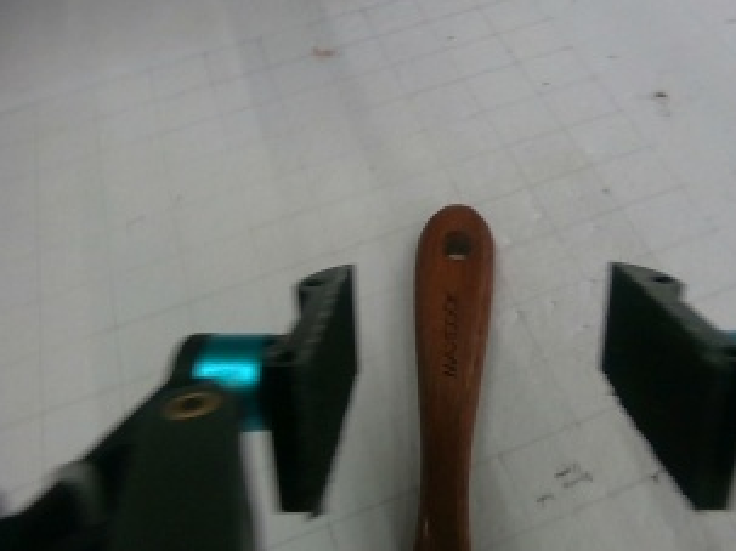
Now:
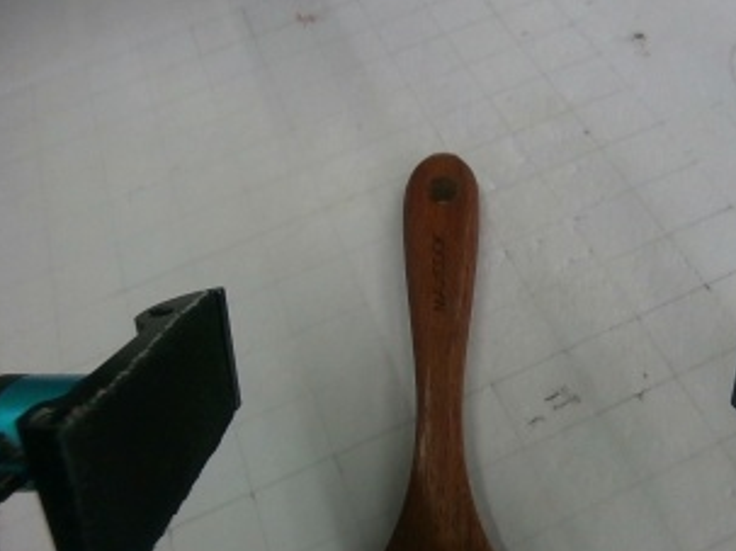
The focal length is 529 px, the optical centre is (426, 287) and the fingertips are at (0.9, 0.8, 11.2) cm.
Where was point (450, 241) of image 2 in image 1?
[463, 301]
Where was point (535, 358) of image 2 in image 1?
[546, 429]
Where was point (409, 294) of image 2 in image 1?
[417, 353]
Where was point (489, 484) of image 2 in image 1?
out of view
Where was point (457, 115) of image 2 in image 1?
[474, 164]
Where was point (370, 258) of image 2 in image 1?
[377, 309]
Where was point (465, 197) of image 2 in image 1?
[480, 254]
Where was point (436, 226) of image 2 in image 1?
[449, 284]
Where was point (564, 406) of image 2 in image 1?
[575, 484]
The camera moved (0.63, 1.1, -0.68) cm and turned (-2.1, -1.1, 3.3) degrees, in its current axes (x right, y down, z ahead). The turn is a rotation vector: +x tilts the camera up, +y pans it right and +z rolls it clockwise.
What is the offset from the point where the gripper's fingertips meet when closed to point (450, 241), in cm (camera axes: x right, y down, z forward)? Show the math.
Same point in image 1: (463, 301)
Lens distortion: small
Without the rotation = (463, 301) rotated by (2.1, 1.1, -3.3) degrees = (473, 279)
Shift in y = 279 - 241 = 38 px
Pixels from centre = 279 - 287 = -8 px
Depth = (focal length · move down - pixels from centre · move ahead) / shift = (529 · 1.1 - (-8) · (-0.68)) / 38 = (581.9 - 5.44) / 38 = 576.46 / 38 = 15.2 cm
Right of the camera = (x - centre x) · depth / focal length = (450 - 426) · 15.2 / 529 = 0.7 cm
Down from the camera = (y - centre y) · depth / focal length = (241 - 287) · 15.2 / 529 = -1.3 cm
From the fingertips = (right, down, depth) - fingertips = (0.7, -1.3, 15.2) - (0.9, 0.8, 11.2) = (-0.2, -2.1, 4.0) cm
If I closed now, would that point be between the fingertips? no
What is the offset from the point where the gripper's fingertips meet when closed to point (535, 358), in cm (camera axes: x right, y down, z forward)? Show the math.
Same point in image 1: (546, 429)
Lens distortion: small
Without the rotation = (546, 429) rotated by (2.1, 1.1, -3.3) degrees = (563, 402)
Shift in y = 402 - 358 = 44 px
Pixels from centre = 402 - 287 = 115 px
Depth = (focal length · move down - pixels from centre · move ahead) / shift = (529 · 1.1 - 115 · (-0.68)) / 44 = (581.9 - (-78.2)) / 44 = 660.1 / 44 = 15.0 cm
Right of the camera = (x - centre x) · depth / focal length = (535 - 426) · 15.0 / 529 = 3.1 cm
Down from the camera = (y - centre y) · depth / focal length = (358 - 287) · 15.0 / 529 = 2.0 cm
From the fingertips = (right, down, depth) - fingertips = (3.1, 2.0, 15.0) - (0.9, 0.8, 11.2) = (2.2, 1.2, 3.8) cm
If I closed now, would that point be between the fingertips? no
